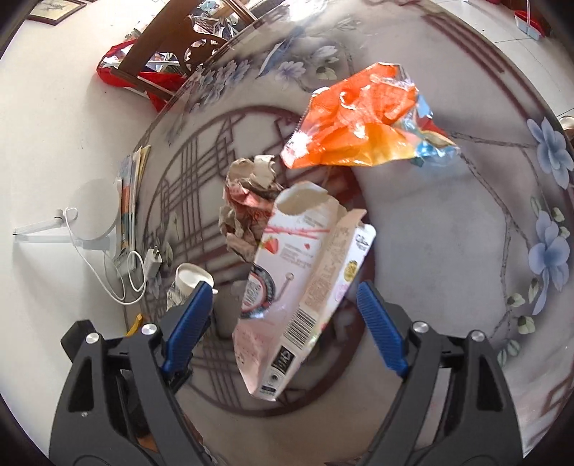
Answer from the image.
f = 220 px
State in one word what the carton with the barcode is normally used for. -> Packaging
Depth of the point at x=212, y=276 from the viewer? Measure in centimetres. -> 25.0 cm
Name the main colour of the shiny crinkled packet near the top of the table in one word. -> Orange
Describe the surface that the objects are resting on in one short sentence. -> The objects are on a dark tabletop decorated with flowers and curved lines.
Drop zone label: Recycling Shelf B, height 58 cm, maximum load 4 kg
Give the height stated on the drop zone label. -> 58 cm
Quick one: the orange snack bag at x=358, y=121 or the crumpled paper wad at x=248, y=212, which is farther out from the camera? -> The crumpled paper wad
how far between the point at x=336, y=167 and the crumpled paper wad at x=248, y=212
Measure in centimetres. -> 8.4 cm
